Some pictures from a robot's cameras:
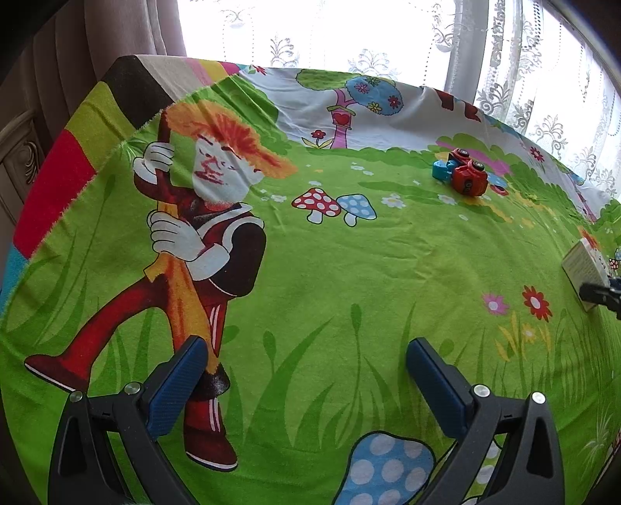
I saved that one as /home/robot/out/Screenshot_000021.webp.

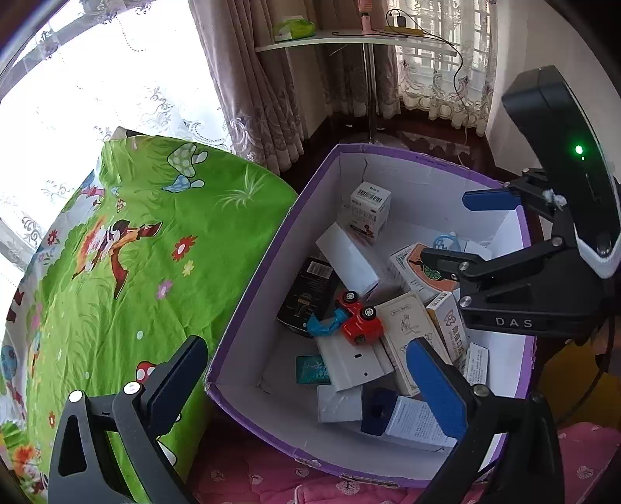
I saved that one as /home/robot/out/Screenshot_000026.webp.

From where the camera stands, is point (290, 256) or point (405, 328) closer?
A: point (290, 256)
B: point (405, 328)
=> B: point (405, 328)
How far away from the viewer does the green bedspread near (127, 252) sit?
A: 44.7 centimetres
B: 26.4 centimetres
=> B: 26.4 centimetres
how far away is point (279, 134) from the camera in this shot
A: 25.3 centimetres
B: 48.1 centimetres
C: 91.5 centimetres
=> C: 91.5 centimetres
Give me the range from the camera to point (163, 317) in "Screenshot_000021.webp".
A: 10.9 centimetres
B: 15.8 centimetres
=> A: 10.9 centimetres
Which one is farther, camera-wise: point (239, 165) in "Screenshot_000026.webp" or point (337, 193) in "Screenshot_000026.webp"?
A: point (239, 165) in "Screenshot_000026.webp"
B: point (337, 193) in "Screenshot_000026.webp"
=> B: point (337, 193) in "Screenshot_000026.webp"
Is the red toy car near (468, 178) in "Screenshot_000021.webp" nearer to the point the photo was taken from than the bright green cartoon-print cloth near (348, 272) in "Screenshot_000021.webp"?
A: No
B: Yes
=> A: No
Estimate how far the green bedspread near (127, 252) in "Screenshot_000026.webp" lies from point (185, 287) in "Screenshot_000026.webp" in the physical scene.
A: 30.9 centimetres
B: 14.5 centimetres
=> B: 14.5 centimetres
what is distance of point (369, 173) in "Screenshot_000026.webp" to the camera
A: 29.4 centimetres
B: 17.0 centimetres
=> A: 29.4 centimetres
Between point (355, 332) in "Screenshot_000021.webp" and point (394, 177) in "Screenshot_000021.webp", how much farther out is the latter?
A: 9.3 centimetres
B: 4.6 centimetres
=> A: 9.3 centimetres
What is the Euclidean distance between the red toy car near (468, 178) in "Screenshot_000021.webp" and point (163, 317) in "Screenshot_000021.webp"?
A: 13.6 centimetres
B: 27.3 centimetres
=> B: 27.3 centimetres
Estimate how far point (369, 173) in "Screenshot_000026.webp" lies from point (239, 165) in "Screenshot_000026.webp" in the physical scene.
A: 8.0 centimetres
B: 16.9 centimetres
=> B: 16.9 centimetres
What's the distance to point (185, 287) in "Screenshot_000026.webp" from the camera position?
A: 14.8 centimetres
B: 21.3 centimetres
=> B: 21.3 centimetres
